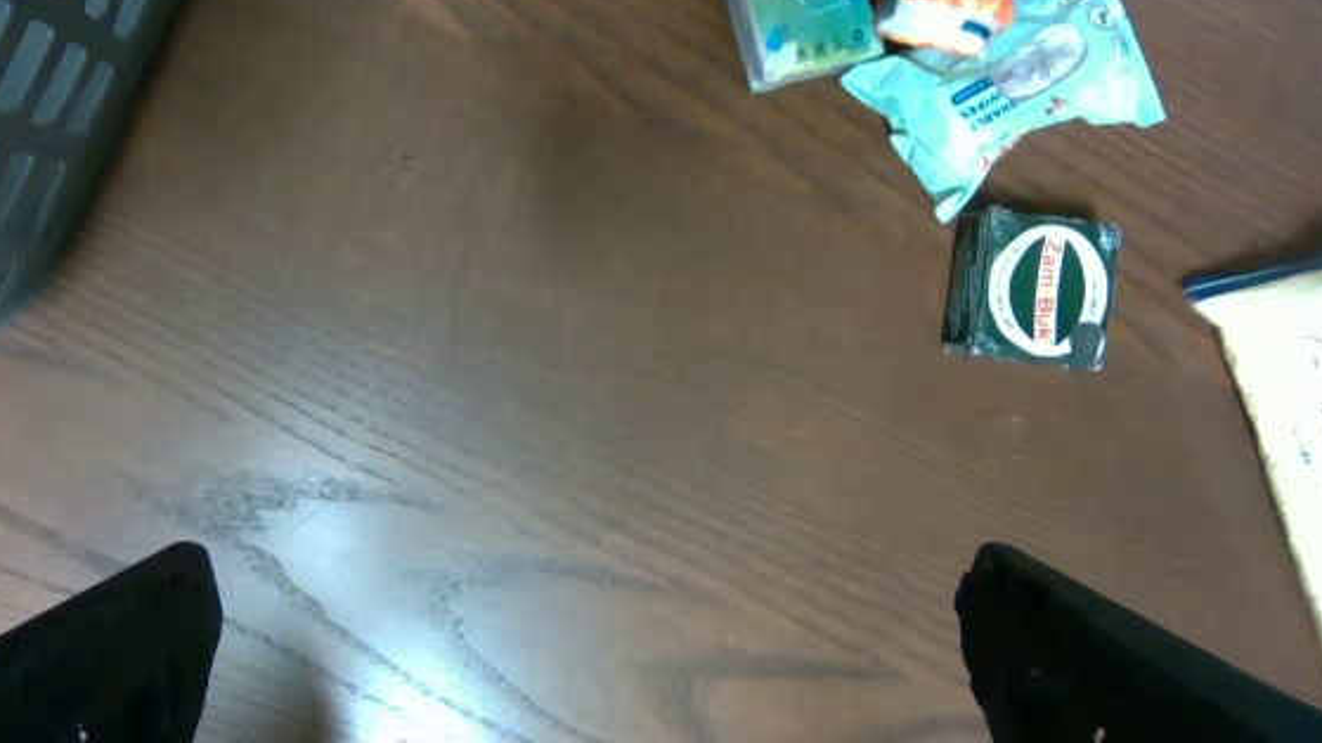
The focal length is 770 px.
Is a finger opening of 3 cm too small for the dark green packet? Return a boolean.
true
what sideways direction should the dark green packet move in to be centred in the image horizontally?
left
